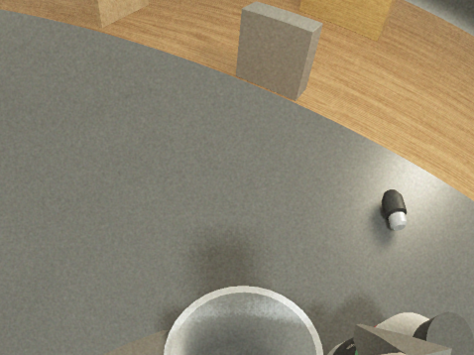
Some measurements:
Compute the left/right, up/down and forward/back components of the move to the plug, in the hand frame. Give it in mm. Roughly is fine. Spell it out.
right by one hundred thirty-one millimetres, up by thirty-seven millimetres, forward by one hundred forty-two millimetres
Please estimate how far the cup lies ahead of the gripper tips along its pointing axis. Give it in mm. Roughly is fine. Spell it out.
forty-five millimetres
How should the TCP move, along its own three axes, to reach the point at (242, 101) (mm)? Roughly is fine. Spell it out.
left by eight millimetres, up by one hundred forty-six millimetres, forward by two hundred fifty millimetres
To get my fingers lined up with the cup, which way and how far do I move sideways (mm)? Roughly is fine. Spell it out.
left by nine millimetres
